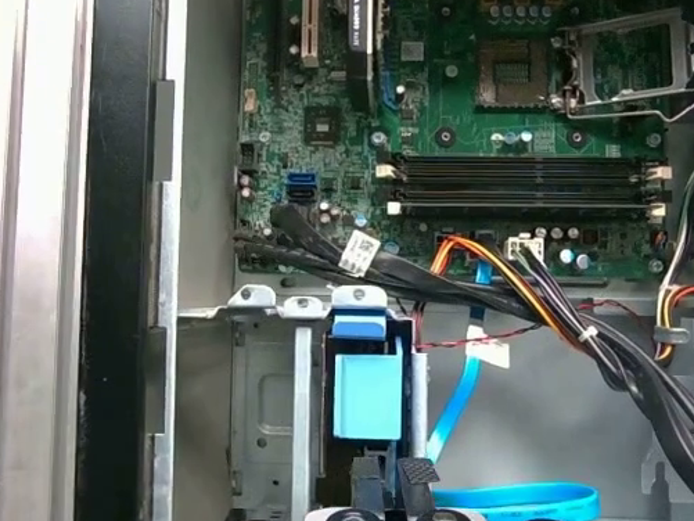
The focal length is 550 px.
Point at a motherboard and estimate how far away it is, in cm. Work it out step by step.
Location: (524, 86)
Edges: (242, 93), (681, 109)
Apparent size = √((681 − 242)² + (109 − 93)²) = 439 px
Real size ≈ 24.6 cm
Depth = focal length × real size ÷ apparent size = 550 × 24.6 ÷ 439 = 30.8 cm
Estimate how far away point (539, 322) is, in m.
0.27
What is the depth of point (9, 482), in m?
0.34
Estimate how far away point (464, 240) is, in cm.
28.3
